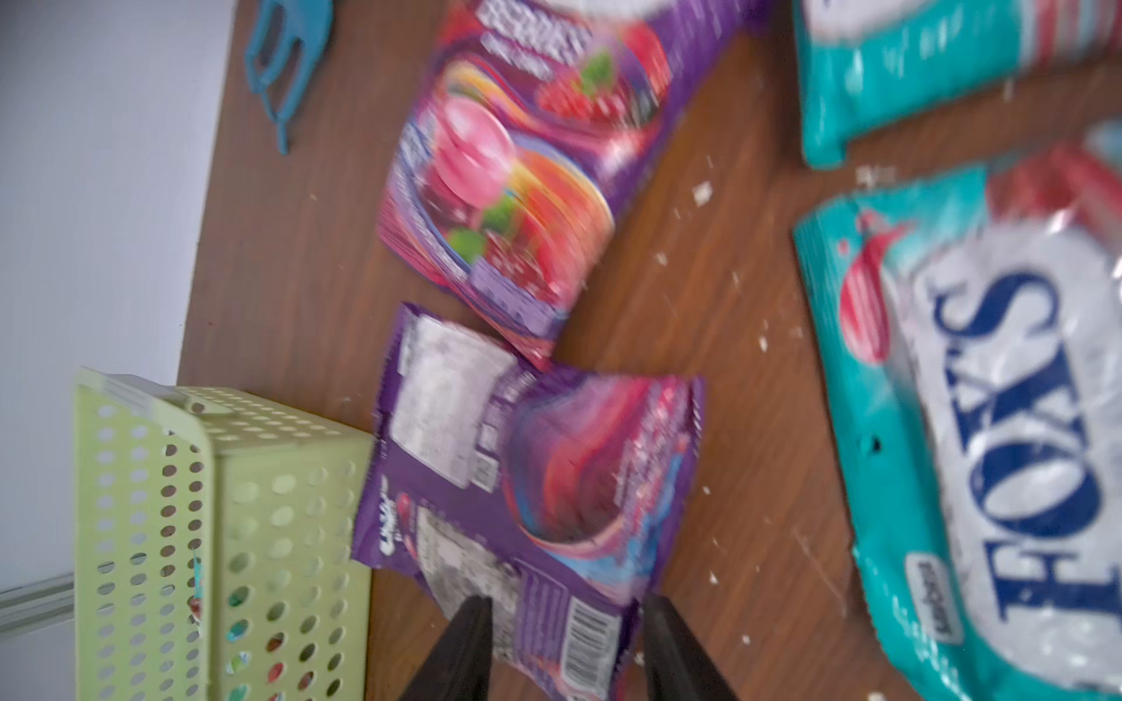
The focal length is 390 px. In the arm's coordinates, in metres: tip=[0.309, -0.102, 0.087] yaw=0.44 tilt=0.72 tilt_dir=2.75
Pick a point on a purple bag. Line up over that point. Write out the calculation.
Purple bag: at (535, 479)
Spot straight below the gripper: (618, 544)
Error right in the image ~ -0.029 m
Error up in the image ~ 0.017 m
Image right, in the arm's axes = (cos(yaw), sin(yaw)) = (cos(0.44), sin(0.44)) = (0.905, 0.426)
Image up, in the arm's axes = (-sin(yaw), cos(yaw)) = (-0.426, 0.905)
Move = error right * image right + error up * image up = -0.029 * (0.905, 0.426) + 0.017 * (-0.426, 0.905) = (-0.033, 0.003) m
Goal = tip + move = (0.309, -0.102) + (-0.033, 0.003) = (0.276, -0.099) m
Length of the move = sqrt((-0.033)**2 + 0.003**2) = 0.033 m
Lined up already (within 0.02 m)? 0.033 >= 0.02, so no
